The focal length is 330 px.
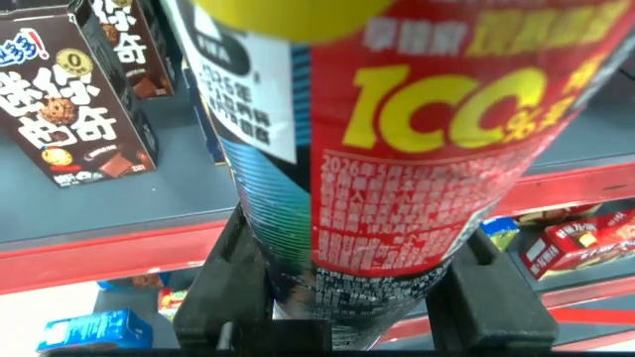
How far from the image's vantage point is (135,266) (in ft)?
0.94

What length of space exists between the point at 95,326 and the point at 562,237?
32.48 inches

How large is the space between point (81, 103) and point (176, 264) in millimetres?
150

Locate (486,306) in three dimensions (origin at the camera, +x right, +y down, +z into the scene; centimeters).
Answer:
(3.6, 2.6, 7.0)

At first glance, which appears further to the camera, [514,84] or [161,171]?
[161,171]

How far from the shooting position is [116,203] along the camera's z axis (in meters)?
0.29

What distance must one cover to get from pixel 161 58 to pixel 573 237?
0.74 m

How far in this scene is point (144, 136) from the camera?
0.978ft

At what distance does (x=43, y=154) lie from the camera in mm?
274

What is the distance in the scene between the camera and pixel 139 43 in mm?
344

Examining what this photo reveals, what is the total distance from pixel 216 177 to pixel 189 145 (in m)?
0.06

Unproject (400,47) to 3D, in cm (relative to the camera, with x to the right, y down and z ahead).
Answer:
(0.8, -1.4, 3.3)

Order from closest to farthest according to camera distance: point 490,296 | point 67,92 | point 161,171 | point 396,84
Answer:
point 396,84 → point 490,296 → point 67,92 → point 161,171

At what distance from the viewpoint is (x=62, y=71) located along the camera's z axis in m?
0.23

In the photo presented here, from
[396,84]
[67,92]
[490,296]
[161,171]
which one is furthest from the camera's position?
[161,171]

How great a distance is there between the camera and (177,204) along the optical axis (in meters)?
0.29

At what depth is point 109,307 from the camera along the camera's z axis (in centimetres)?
60.3

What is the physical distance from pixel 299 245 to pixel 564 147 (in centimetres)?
38.8

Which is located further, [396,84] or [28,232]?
[28,232]

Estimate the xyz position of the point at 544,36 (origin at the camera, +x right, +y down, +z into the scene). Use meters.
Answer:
(0.022, -0.015, 0.032)

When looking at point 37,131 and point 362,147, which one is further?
point 37,131

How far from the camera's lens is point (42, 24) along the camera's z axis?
208 mm
